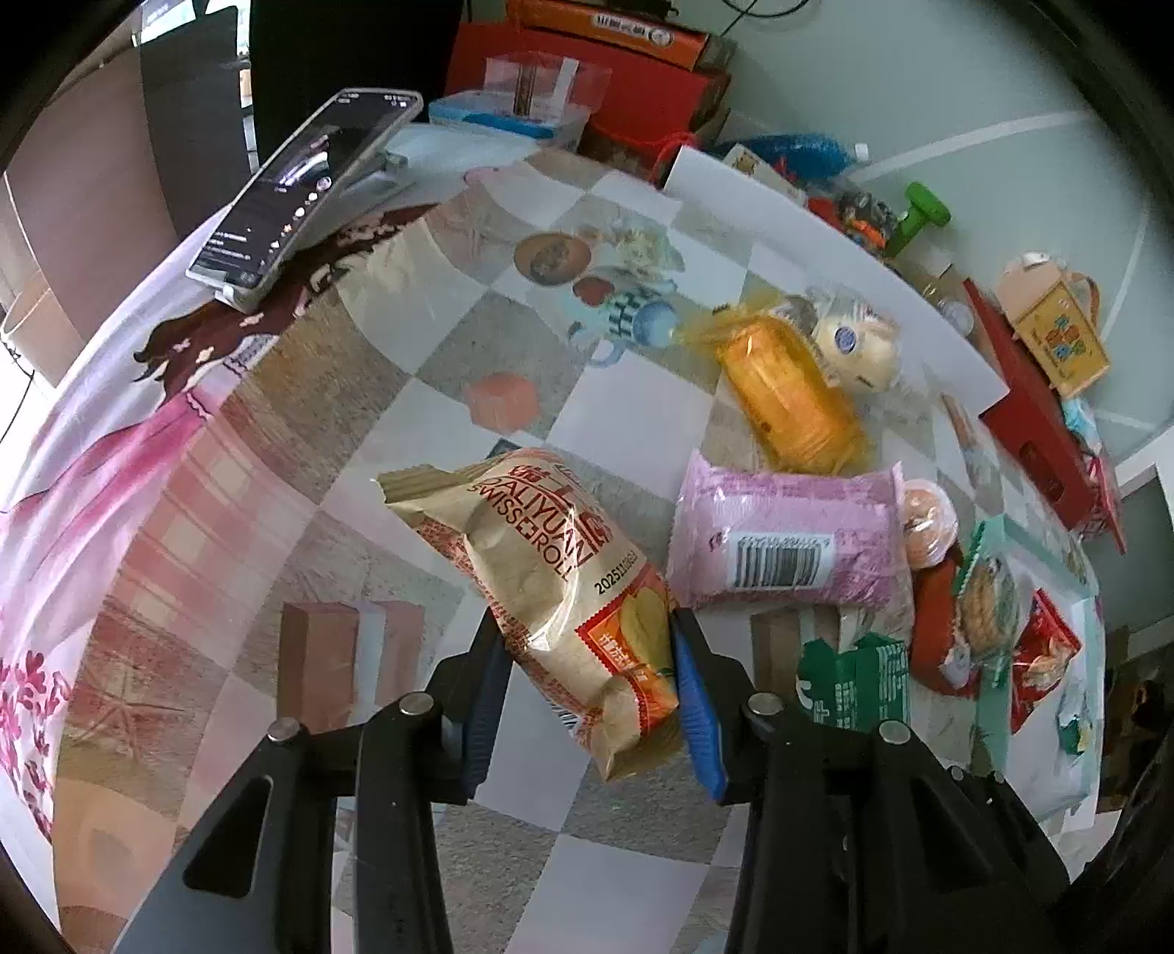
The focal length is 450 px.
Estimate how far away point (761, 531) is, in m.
0.147
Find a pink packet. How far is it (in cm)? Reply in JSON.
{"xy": [793, 544], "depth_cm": 14.5}
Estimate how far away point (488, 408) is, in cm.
17.8
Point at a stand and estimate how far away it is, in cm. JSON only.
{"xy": [249, 295], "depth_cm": 16.2}
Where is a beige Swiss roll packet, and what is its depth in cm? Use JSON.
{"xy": [543, 586], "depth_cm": 10.2}
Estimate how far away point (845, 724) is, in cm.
11.8
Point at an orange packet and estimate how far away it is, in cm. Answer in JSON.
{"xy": [793, 395], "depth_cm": 17.8}
